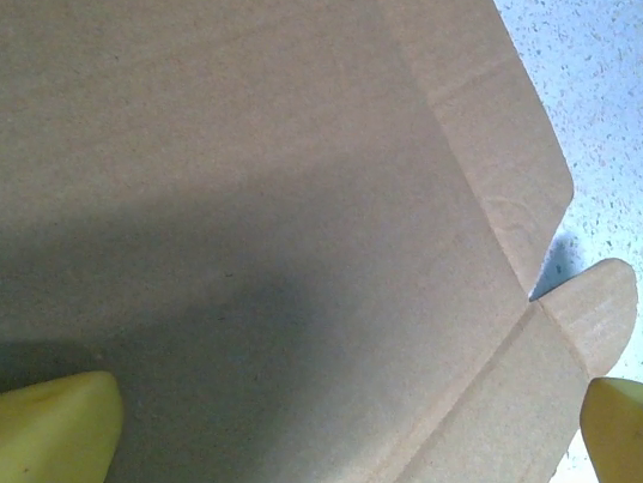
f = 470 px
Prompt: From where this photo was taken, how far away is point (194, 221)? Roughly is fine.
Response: 12 cm

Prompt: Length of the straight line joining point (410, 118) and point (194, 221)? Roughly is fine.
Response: 9 cm

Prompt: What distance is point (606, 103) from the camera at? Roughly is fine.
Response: 25 cm

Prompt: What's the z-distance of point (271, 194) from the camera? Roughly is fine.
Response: 13 cm

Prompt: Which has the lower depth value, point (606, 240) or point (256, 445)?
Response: point (256, 445)

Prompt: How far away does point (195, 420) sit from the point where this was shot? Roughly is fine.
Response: 11 cm

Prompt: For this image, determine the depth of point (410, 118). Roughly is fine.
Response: 17 cm

